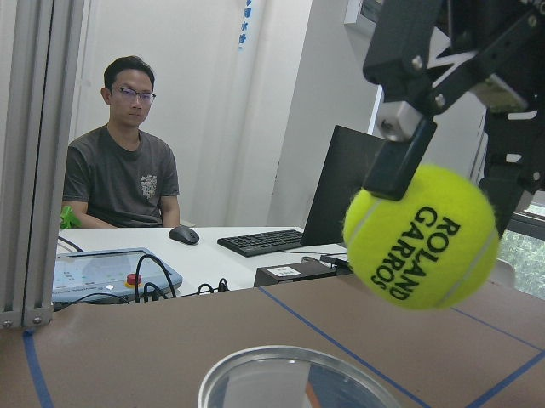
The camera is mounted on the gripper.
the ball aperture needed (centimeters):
6.7
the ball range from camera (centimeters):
17.1
